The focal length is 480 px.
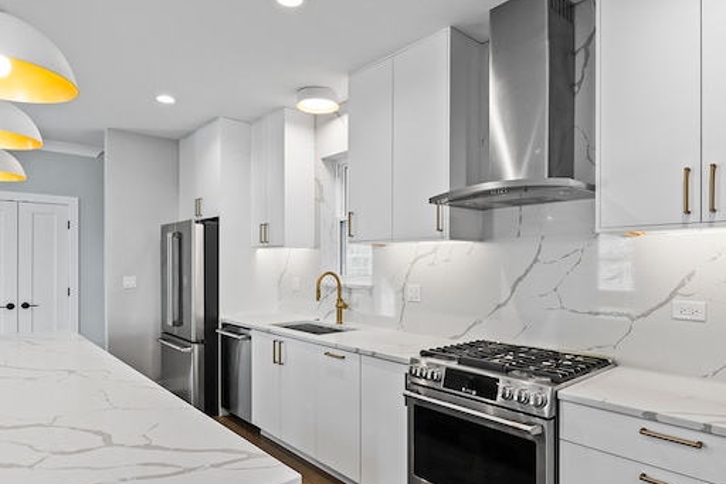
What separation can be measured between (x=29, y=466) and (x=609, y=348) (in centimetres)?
214

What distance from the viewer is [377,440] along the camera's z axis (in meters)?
2.41

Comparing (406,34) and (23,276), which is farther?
(23,276)

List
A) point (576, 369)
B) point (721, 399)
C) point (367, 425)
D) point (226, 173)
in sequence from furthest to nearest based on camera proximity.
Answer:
point (226, 173) > point (367, 425) > point (576, 369) > point (721, 399)

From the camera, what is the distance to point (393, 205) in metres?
2.79

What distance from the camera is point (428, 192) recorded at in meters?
2.58

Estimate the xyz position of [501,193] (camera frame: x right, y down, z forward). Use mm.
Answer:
(632, -218, 2179)

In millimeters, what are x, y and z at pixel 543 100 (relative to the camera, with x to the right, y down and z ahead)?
(807, -630, 2140)

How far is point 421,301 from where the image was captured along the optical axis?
2.98 meters

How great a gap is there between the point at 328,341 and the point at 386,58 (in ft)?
5.59

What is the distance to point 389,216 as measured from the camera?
281 centimetres

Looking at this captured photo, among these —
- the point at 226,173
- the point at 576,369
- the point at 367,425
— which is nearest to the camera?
the point at 576,369

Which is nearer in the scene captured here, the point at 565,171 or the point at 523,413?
the point at 523,413

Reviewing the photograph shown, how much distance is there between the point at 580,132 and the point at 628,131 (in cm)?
50

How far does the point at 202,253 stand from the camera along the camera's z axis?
4.01 m

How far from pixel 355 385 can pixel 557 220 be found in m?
1.35

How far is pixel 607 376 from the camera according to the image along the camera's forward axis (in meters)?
1.89

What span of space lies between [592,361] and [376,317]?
1542mm

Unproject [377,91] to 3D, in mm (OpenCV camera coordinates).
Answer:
(92, -909, 2939)

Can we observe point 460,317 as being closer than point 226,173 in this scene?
Yes

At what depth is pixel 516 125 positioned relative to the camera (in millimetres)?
2207

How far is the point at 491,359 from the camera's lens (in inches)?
80.2

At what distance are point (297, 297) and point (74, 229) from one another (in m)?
2.75
